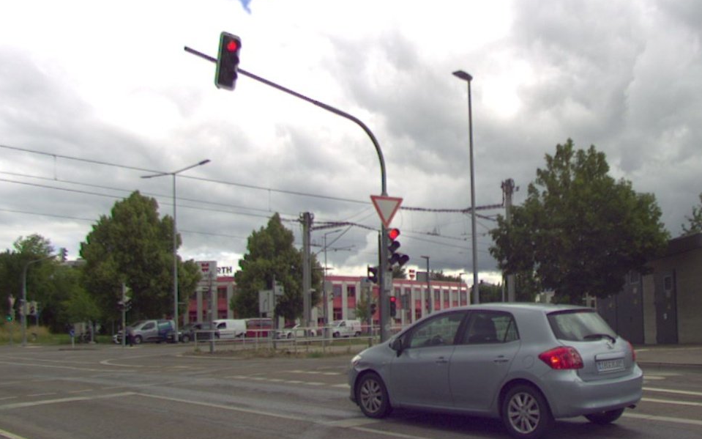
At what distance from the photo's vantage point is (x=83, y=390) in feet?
48.4

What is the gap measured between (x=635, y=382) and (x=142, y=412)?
22.8 feet

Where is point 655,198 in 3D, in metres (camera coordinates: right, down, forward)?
(10.57, -0.73, 24.53)

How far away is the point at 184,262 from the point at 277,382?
52554mm

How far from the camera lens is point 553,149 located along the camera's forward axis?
26423 mm

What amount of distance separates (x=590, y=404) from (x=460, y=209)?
3273cm

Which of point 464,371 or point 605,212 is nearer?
point 464,371

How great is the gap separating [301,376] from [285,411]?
5.88 meters

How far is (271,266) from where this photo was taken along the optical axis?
73.7m

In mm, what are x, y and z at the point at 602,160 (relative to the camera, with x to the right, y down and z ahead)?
(8822, -2047, 25034)

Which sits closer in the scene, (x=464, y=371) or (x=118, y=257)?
(x=464, y=371)

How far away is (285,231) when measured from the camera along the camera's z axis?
254 ft

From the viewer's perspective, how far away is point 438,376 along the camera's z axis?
8673 millimetres

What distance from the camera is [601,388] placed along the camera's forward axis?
24.5 feet

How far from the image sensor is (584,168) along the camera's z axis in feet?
82.6

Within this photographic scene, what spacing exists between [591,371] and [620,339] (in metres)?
0.71

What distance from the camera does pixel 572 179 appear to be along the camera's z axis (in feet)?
78.5

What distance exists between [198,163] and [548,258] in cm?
2733

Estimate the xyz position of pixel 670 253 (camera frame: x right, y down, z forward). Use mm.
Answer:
(11855, 1166, 26022)

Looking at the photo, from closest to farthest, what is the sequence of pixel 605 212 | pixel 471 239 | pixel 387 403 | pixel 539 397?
1. pixel 539 397
2. pixel 387 403
3. pixel 471 239
4. pixel 605 212

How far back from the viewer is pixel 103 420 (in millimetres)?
10294

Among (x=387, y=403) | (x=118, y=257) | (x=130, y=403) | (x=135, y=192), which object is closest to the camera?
(x=387, y=403)

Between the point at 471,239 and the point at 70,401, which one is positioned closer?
the point at 70,401
